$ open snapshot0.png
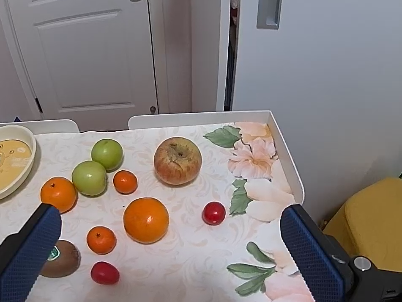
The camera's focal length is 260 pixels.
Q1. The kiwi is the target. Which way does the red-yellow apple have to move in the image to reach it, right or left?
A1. Left.

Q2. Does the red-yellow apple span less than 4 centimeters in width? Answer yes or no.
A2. No.

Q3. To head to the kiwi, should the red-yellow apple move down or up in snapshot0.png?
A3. Down.

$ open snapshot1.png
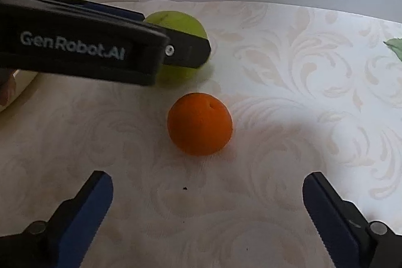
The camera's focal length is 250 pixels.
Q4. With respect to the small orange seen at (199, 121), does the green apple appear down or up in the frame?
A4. Up.

